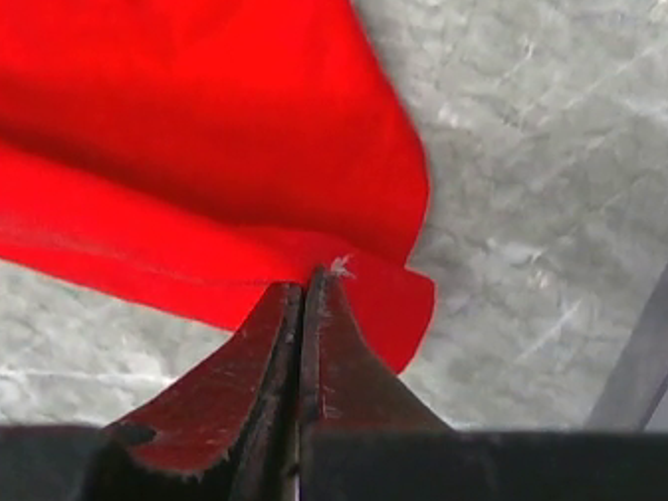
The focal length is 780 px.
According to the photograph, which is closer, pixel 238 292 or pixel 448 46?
pixel 448 46

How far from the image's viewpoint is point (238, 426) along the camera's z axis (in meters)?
0.08

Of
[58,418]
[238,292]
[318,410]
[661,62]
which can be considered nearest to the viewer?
[318,410]

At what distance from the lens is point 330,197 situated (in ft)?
0.79

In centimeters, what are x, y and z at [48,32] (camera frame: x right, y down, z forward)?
(-8.8, -6.7, 23.5)

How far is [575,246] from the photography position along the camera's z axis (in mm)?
245

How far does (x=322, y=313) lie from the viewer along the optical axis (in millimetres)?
120

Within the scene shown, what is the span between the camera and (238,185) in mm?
243

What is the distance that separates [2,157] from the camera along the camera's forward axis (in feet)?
0.80

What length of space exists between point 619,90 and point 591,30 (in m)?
0.02

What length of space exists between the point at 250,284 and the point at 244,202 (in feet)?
0.08

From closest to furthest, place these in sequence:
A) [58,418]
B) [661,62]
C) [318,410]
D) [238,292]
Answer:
[318,410] → [661,62] → [238,292] → [58,418]

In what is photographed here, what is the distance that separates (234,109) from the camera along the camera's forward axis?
9.30 inches

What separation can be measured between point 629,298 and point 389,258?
7.8 centimetres

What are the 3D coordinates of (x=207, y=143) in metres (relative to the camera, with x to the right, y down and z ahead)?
(-0.039, -0.033, 0.240)

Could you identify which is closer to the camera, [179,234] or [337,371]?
[337,371]

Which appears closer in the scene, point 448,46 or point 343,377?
point 343,377

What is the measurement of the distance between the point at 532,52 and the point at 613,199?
0.171 feet

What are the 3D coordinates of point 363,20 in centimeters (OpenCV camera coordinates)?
(0.9, -6.9, 23.1)

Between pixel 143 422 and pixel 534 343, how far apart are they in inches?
7.65

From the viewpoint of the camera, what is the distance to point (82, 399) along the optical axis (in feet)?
0.92

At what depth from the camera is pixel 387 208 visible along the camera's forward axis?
0.24 m

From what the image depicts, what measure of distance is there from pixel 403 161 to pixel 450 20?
44 mm
